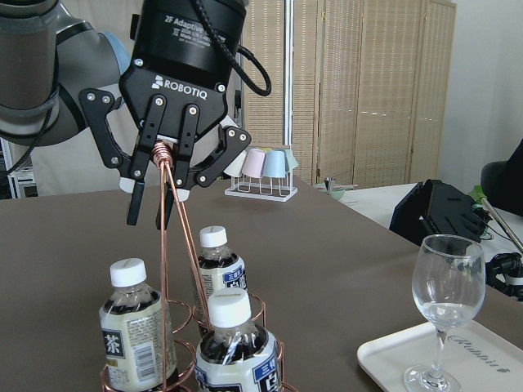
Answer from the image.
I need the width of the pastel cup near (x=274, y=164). 0.066 m
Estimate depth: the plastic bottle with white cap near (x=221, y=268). 0.432 m
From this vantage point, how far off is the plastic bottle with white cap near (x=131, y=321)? 0.356 m
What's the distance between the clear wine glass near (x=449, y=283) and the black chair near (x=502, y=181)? 1.303 m
